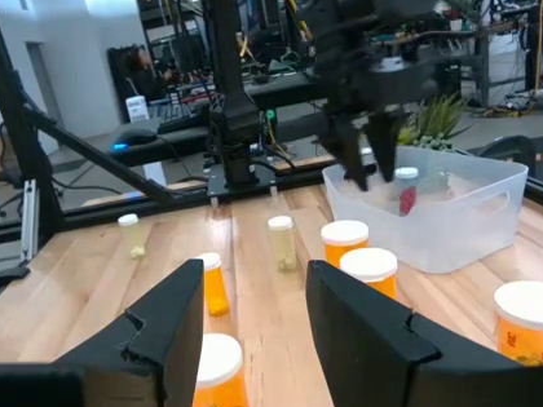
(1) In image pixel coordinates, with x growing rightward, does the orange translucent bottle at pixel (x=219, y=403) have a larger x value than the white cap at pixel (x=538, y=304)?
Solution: no
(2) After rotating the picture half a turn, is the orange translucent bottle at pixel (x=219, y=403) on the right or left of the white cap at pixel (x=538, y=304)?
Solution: right
